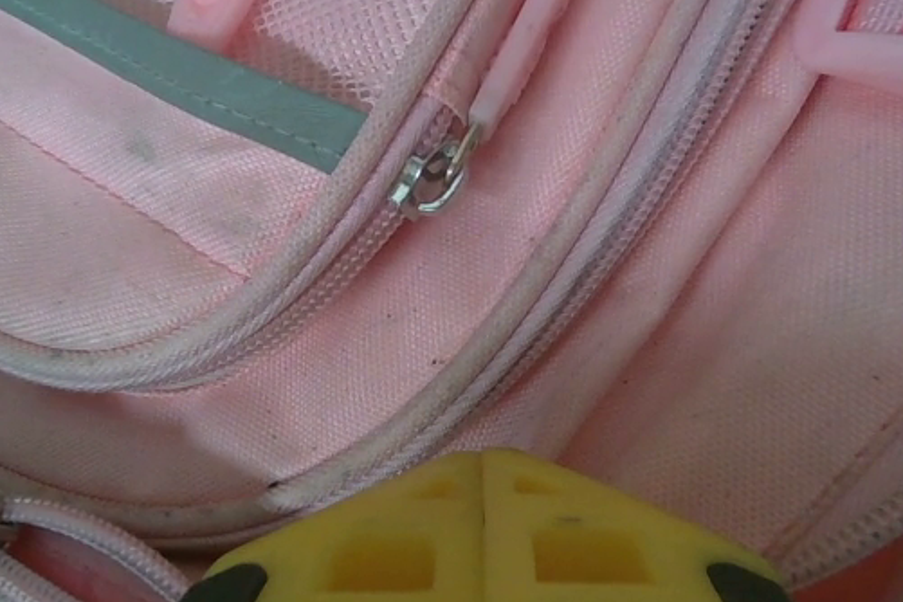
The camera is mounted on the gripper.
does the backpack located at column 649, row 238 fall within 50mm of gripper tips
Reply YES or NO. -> YES.
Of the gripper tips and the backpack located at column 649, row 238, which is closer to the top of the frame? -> The backpack located at column 649, row 238.
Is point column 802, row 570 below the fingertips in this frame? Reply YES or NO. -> YES.
